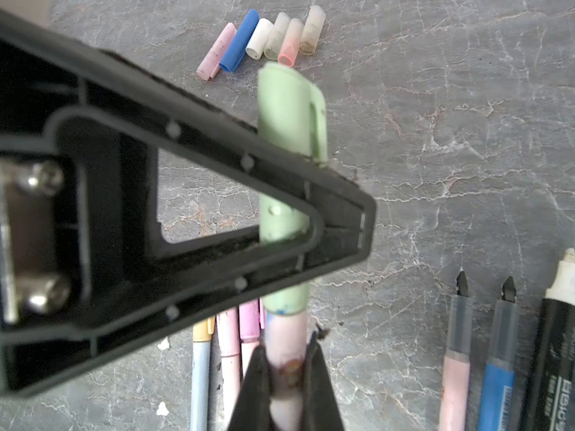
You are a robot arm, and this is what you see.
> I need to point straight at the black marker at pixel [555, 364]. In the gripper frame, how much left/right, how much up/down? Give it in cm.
Right by 12.4cm; down by 3.6cm.
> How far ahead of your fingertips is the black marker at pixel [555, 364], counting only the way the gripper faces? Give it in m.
0.023m.
